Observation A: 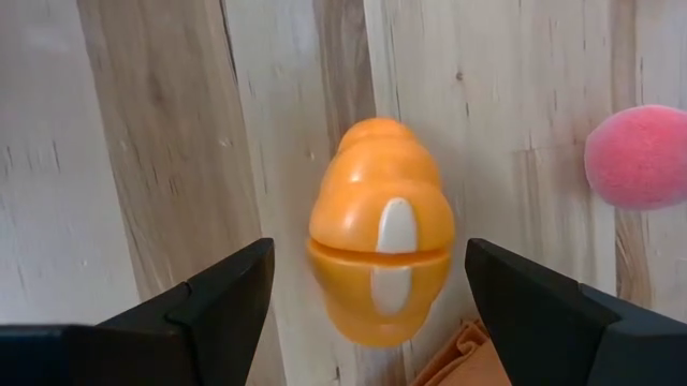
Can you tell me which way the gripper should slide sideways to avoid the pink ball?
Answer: left
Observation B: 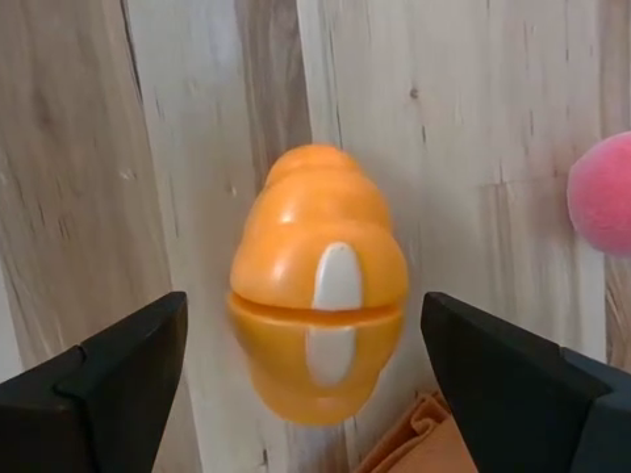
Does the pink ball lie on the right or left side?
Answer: right
